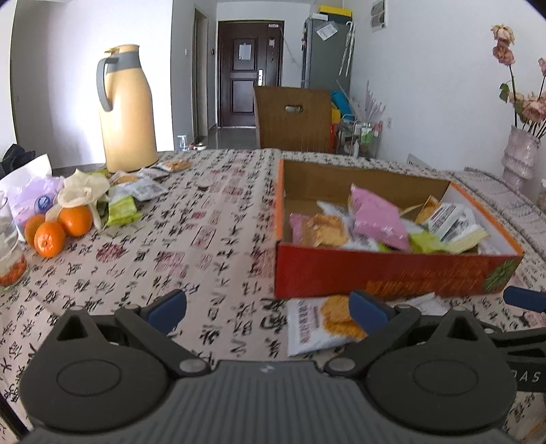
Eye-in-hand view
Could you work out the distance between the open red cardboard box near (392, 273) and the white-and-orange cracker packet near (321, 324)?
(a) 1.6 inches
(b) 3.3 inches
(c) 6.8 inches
b

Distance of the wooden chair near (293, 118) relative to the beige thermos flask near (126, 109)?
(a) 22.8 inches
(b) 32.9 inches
b

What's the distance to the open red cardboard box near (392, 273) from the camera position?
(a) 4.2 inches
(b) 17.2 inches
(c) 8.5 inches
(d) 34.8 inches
c

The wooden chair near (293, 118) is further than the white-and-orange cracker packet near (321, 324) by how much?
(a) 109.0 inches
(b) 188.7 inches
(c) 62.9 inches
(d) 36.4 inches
d

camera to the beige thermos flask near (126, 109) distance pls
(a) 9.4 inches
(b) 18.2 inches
b

